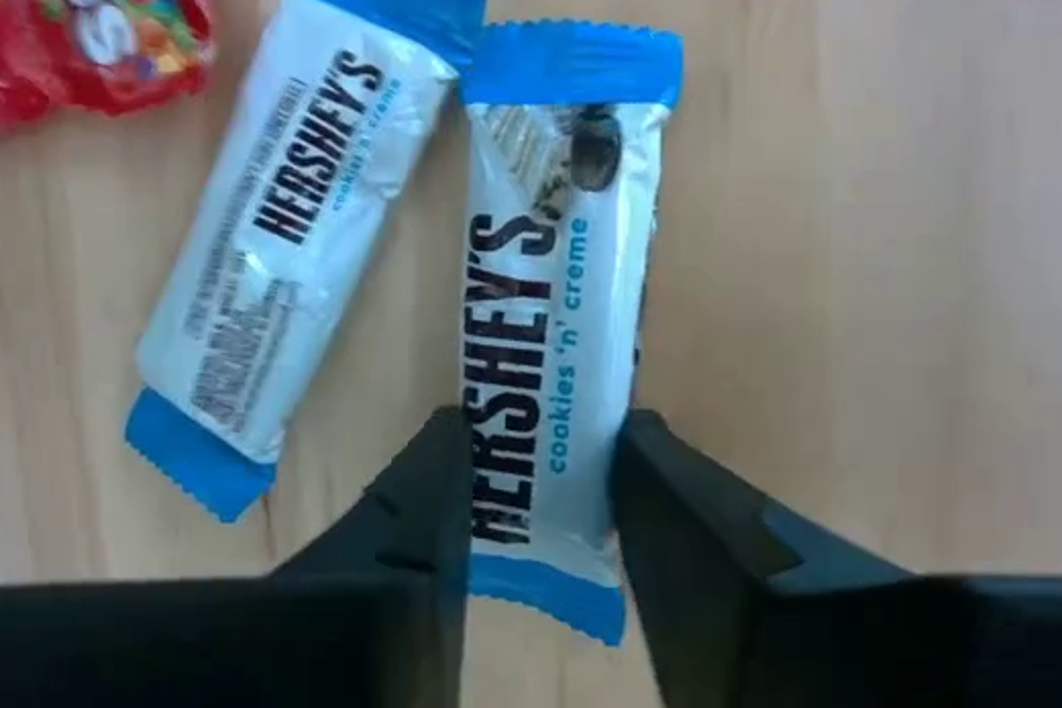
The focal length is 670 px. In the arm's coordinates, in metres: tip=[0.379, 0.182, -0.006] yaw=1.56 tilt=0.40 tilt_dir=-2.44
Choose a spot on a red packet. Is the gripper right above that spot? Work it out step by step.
Red packet: pixel (90, 41)
Spot straight below the gripper: (567, 449)
Gap right in the image ≈ -0.074 m
Gap up in the image ≈ 0.065 m
Image right, in the arm's axes = (cos(yaw), sin(yaw)) = (cos(1.56), sin(1.56)) = (0.011, 1.000)
Image up, in the arm's axes = (-sin(yaw), cos(yaw)) = (-1.000, 0.011)
Move = gap right × image right + gap up × image up = -0.074 × (0.011, 1.000) + 0.065 × (-1.000, 0.011) = (-0.066, -0.073) m
Target = tip + move = (0.379, 0.182) + (-0.066, -0.073) = (0.313, 0.109) m
Length of the move = √((-0.066)² + (-0.073)²) = 0.098 m
Lined up (within 0.02 m)? 0.098 ≥ 0.02, so no
